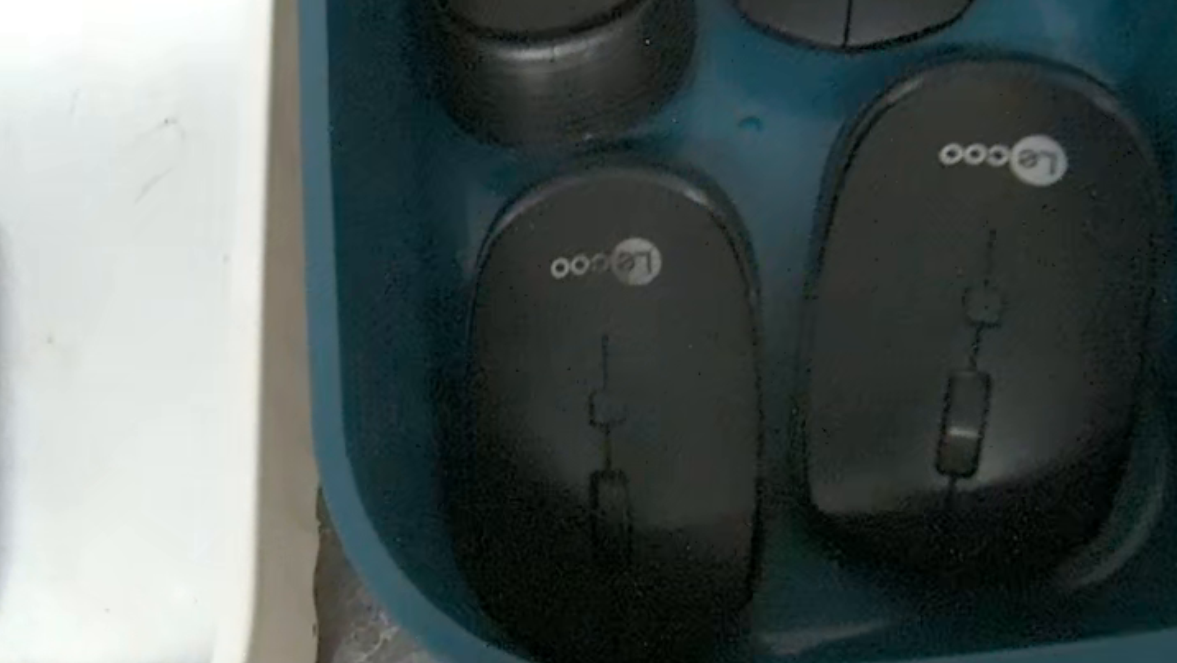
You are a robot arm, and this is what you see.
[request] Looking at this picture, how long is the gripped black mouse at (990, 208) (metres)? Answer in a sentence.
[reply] It measures roughly 0.088 m.
